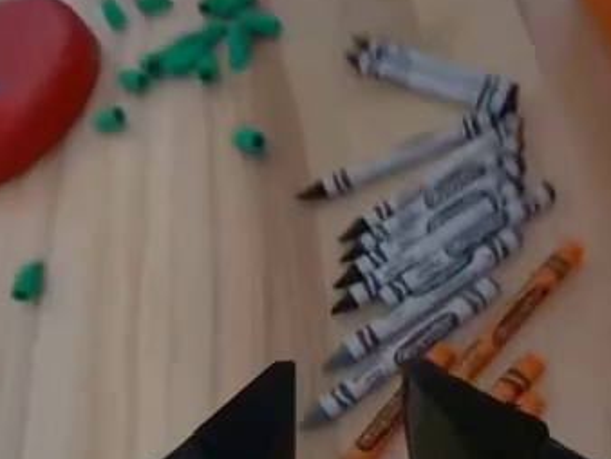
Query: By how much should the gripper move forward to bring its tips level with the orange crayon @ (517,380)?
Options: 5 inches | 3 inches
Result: 3 inches
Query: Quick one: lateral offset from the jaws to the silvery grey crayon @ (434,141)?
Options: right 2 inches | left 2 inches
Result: right 2 inches
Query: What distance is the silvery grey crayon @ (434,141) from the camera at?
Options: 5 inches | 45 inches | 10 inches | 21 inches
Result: 10 inches
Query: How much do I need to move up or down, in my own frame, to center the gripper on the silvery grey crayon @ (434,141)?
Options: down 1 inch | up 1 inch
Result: up 1 inch
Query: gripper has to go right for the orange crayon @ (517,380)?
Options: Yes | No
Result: Yes
